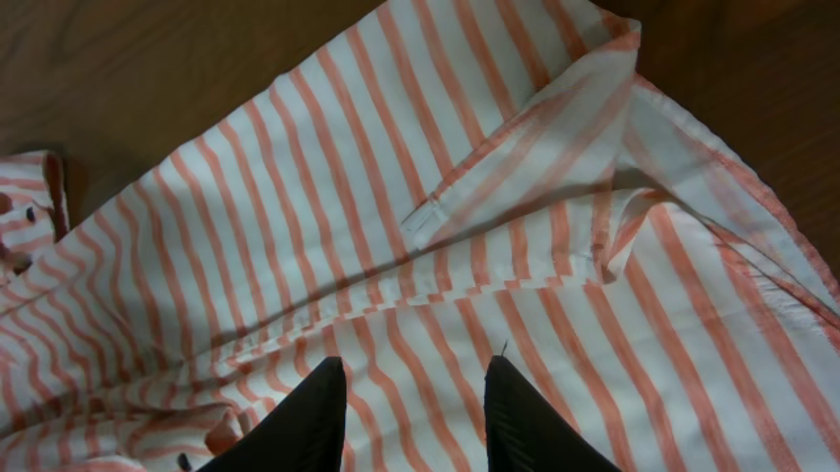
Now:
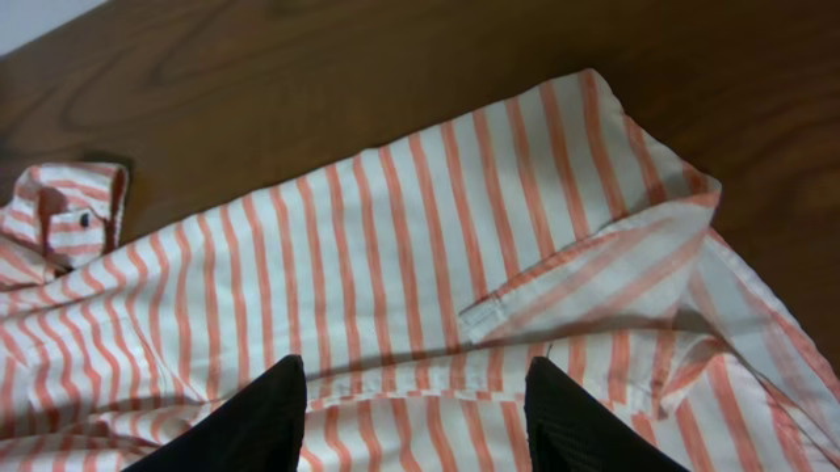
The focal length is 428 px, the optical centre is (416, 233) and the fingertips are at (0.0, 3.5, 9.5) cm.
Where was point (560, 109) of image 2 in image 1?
out of view
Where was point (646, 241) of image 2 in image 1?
[572, 104]
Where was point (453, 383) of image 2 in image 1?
[404, 292]
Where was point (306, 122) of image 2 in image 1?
[216, 62]
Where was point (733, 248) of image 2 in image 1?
[663, 92]
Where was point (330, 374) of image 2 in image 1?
[291, 310]
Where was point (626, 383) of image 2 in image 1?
[569, 254]
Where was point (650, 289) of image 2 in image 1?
[582, 154]
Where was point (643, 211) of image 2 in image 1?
[565, 72]
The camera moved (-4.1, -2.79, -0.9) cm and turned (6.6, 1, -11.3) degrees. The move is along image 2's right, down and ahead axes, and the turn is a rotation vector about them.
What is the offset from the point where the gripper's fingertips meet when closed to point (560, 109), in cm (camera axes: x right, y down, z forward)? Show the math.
Match in image 1: out of view, so can't triangulate
Estimated depth ≈ 25.7 cm
Right of the camera = (x - centre x) * depth / focal length = (560 - 416) * 25.7 / 428 = 8.6 cm
Down from the camera = (y - centre y) * depth / focal length = (109 - 233) * 25.7 / 428 = -7.4 cm
From the fingertips = (right, down, depth) - fingertips = (8.6, -7.4, 25.7) - (0.0, 3.5, 9.5) = (8.6, -10.9, 16.2) cm
Between the fingers? no
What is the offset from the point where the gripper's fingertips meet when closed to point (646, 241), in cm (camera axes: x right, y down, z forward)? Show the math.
Match in image 1: (572, 104)
Lens distortion: small
Corrected for the turn = (572, 104) rotated by (-6.6, -1, 11.3) degrees = (577, 188)
Shift in x = 577 - 646 = -69 px
Pixels from centre = 577 - 416 = 161 px
Depth = (focal length * move right - pixels from centre * move ahead) / shift = (428 * (-4.1) - 161 * (-0.9)) / (-69) = (-1754.8 - (-144.9)) / (-69) = -1609.9 / (-69) = 23.3 cm
Right of the camera = (x - centre x) * depth / focal length = (646 - 416) * 23.3 / 428 = 12.5 cm
Down from the camera = (y - centre y) * depth / focal length = (241 - 233) * 23.3 / 428 = 0.4 cm
From the fingertips = (right, down, depth) - fingertips = (12.5, 0.4, 23.3) - (0.0, 3.5, 9.5) = (12.5, -3.1, 13.8) cm
Between the fingers? no
